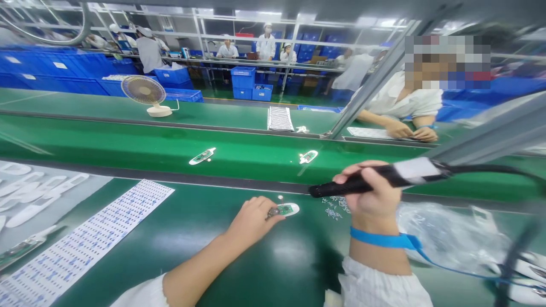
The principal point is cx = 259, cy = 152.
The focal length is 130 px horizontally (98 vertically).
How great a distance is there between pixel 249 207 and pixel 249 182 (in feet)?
0.38

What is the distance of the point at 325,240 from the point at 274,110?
785mm

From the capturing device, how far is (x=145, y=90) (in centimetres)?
60.0

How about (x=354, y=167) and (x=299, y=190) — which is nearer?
(x=354, y=167)

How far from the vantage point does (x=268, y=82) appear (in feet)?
13.50

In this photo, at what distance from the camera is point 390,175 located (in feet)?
0.60

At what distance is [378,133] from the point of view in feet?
2.24

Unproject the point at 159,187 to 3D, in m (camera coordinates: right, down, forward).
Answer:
(-0.289, 0.136, 0.381)

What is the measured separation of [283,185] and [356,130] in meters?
0.61

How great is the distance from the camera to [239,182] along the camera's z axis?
400 millimetres

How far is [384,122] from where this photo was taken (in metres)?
0.69

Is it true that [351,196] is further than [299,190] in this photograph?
No

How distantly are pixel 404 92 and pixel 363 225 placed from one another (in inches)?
40.49

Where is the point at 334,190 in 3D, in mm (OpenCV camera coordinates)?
(147, 99, 259)

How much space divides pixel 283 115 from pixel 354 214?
0.66 metres

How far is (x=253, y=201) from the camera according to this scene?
0.32m

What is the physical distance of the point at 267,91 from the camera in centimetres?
279.3

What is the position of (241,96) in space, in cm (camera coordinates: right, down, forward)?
(-41.7, -167.4, 300.0)

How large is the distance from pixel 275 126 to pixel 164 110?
618 millimetres

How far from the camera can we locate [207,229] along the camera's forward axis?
1.007ft
